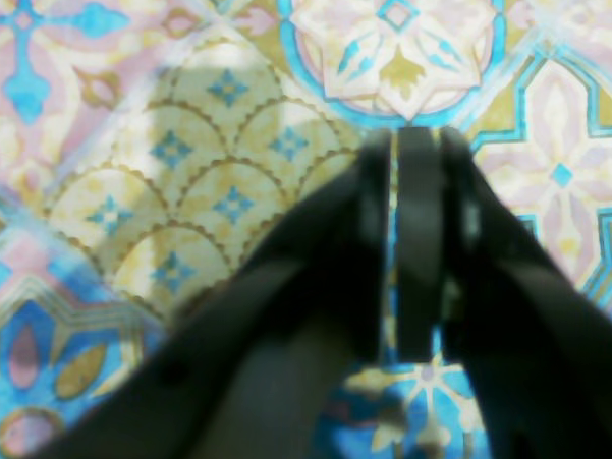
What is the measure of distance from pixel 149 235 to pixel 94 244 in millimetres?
17

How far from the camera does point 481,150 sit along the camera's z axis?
0.656 feet

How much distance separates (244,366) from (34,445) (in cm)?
15.0

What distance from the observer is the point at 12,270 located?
19.2 centimetres

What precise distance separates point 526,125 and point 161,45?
134 millimetres

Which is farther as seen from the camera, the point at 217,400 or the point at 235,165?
the point at 235,165

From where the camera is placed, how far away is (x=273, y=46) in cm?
19.7

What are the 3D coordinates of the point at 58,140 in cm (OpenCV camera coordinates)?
(-7.7, -2.9, 19.4)

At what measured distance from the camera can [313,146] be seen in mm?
196

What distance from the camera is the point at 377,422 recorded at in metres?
0.197

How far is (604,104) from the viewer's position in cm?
20.1

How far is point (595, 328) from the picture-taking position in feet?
0.215

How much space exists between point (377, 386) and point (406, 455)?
2.7cm

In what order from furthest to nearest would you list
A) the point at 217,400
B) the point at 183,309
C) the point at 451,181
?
the point at 183,309, the point at 451,181, the point at 217,400

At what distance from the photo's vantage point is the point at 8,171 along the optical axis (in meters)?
0.193

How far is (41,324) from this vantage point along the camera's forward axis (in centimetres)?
19.2

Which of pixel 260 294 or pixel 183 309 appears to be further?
pixel 183 309

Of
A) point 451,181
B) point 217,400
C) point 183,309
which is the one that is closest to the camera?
point 217,400

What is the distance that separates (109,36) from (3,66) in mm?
33

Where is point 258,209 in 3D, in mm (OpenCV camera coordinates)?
(-15, -7, 195)

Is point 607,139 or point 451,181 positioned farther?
point 607,139

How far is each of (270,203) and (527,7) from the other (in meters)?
0.125

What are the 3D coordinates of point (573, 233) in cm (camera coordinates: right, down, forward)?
(10.4, 0.2, 20.0)
